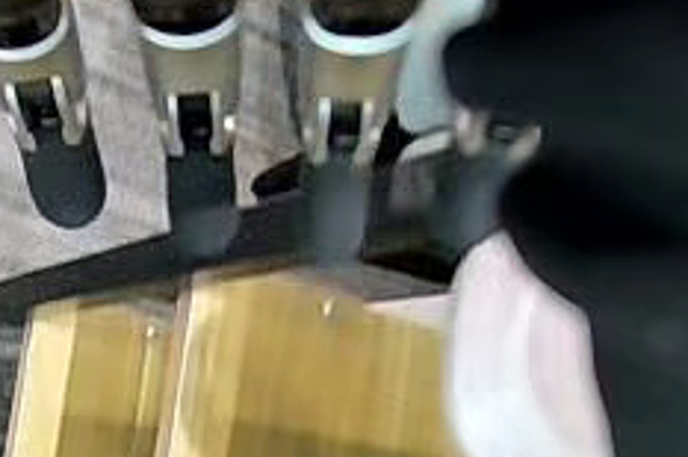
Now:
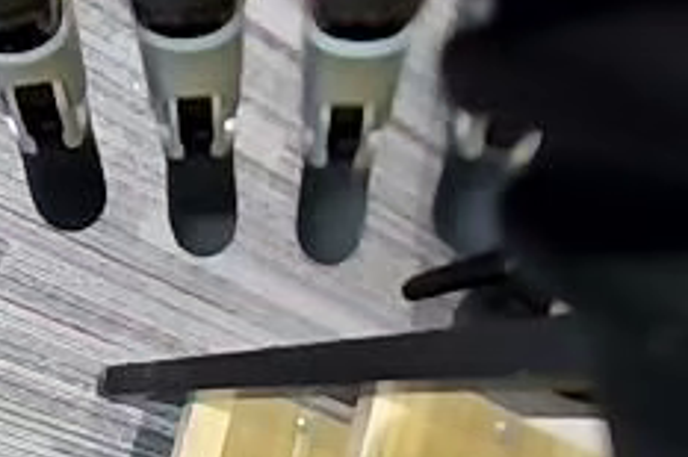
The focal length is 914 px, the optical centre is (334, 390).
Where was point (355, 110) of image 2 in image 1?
on the gripper
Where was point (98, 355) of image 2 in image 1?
out of view
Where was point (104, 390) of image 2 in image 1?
out of view
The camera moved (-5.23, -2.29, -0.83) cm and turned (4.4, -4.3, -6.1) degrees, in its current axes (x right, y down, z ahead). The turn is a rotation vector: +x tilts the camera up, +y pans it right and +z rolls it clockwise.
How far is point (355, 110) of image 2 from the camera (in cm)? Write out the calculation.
Same point in image 1: it moves with the camera, so can't triangulate
Estimated depth ≈ 14.8 cm
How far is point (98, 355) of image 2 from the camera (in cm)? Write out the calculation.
Same point in image 1: out of view, so can't triangulate
Estimated depth ≈ 68.1 cm
